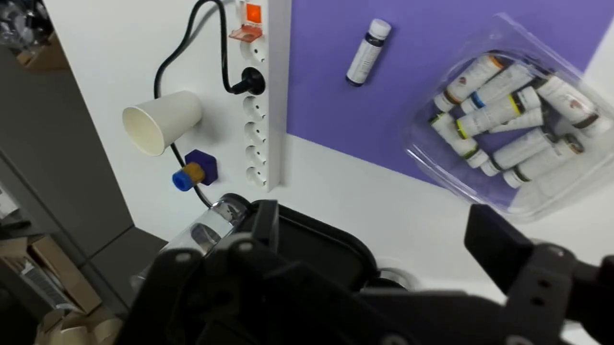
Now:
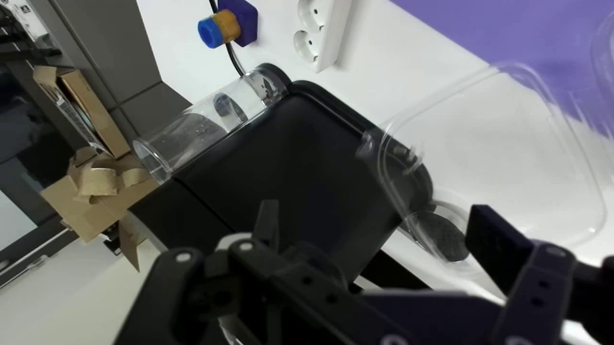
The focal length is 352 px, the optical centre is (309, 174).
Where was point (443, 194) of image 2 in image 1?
[384, 261]
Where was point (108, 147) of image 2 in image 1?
[78, 304]
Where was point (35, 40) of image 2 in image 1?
[4, 217]
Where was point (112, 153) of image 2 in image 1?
[83, 309]
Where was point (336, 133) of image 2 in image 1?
[292, 234]
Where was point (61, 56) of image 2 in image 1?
[30, 226]
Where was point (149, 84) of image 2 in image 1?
[118, 233]
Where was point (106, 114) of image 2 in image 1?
[76, 271]
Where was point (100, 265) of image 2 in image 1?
out of view
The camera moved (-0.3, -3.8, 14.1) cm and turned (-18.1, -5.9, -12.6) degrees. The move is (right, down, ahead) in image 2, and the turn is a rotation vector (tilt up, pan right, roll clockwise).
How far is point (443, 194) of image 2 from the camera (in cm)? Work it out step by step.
Match in image 1: (384, 261)
Lens distortion: small
Without the rotation = (384, 261) rotated by (18.1, 5.9, 12.6) degrees = (411, 168)
Parallax in x = 411 − 443 = -32 px
Pixels from centre = 411 − 309 = 102 px
Depth = (focal length × move right − pixels from centre × move ahead) / parallax = (352 × (-0.3) − 102 × 14.1) / (-32) = (-105.6 − 1438.2) / (-32) = -1543.8 / (-32) = 48.2 cm
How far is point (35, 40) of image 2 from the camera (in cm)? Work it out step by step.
Match in image 1: (4, 217)
Lens distortion: small
Without the rotation = (4, 217) rotated by (18.1, 5.9, 12.6) degrees = (62, 45)
Parallax in x = 62 − 35 = 27 px
Pixels from centre = 62 − 309 = -247 px
Depth = (focal length × move right − pixels from centre × move ahead) / parallax = (352 × (-0.3) − (-247) × 14.1) / 27 = (-105.6 − (-3482.7)) / 27 = 3377.1 / 27 = 125.1 cm
